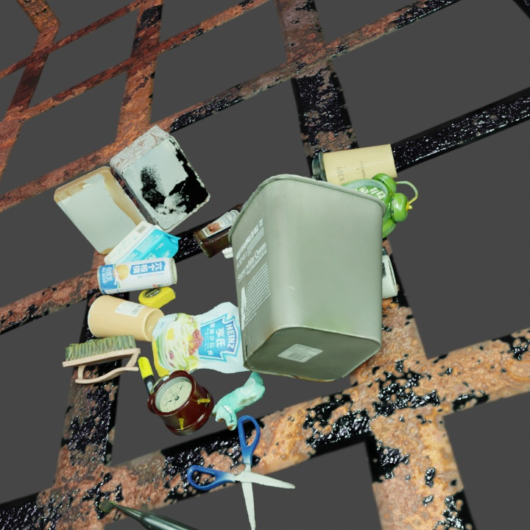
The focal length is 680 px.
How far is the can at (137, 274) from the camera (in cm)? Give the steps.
Opposite edges: (97, 281), (176, 270)
True span across the line of sight ≈ 14.5 cm
Span in the image = √((176 - 97)² + (281 - 270)²) = 80 px
Distance from the camera = focal length · true span / span in the image = 680 · 14.5 / 80 = 123.2 cm
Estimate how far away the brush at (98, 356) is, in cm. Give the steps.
Opposite edges: (63, 366), (139, 348)
True span across the line of sight ≈ 13.3 cm
Span in the image = √((139 - 63)² + (366 - 348)²) = 78 px
Distance from the camera = focal length · true span / span in the image = 680 · 13.3 / 78 = 115.9 cm
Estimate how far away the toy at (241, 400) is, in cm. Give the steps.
Opposite edges: (258, 373), (217, 421)
True span across the line of sight ≈ 9.1 cm
Span in the image = √((258 - 217)² + (421 - 373)²) = 63 px
Distance from the camera = focal length · true span / span in the image = 680 · 9.1 / 63 = 98.2 cm
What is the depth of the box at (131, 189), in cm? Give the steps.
Opposite edges: (78, 229), (187, 158)
True span across the line of sight ≈ 26.5 cm
Span in the image = √((187 - 78)² + (229 - 158)²) = 130 px
Distance from the camera = focal length · true span / span in the image = 680 · 26.5 / 130 = 138.6 cm
